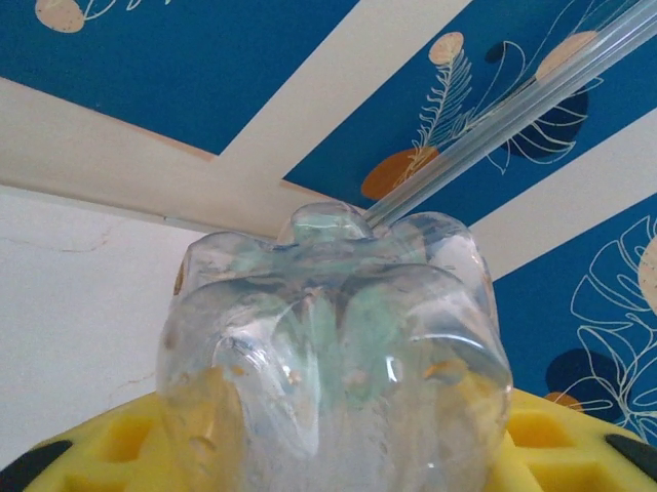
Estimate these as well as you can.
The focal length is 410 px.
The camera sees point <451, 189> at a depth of 79.0 centimeters.
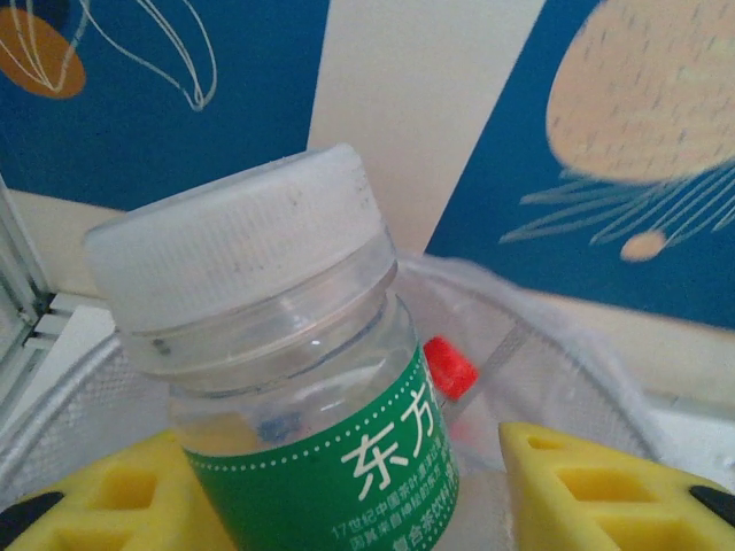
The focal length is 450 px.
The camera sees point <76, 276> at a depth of 47.5 centimeters.
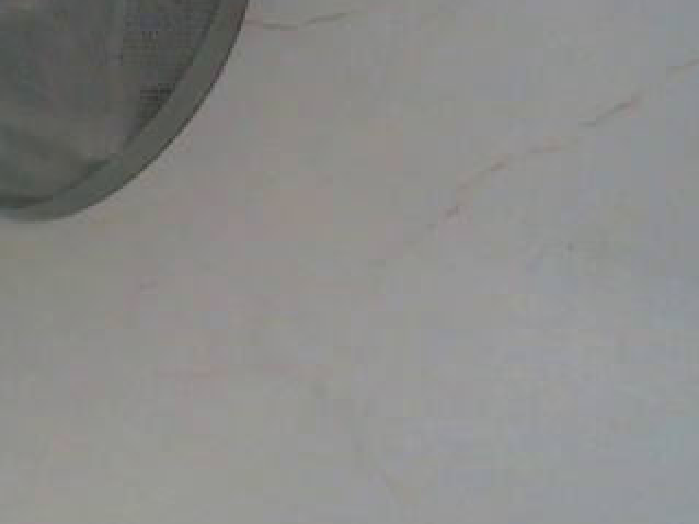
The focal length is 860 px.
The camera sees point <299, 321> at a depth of 32.6 centimeters.
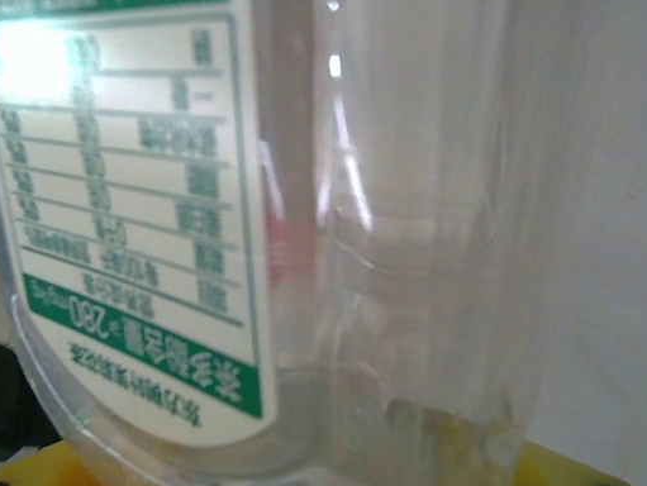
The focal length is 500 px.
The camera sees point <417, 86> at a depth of 18.2 centimeters.
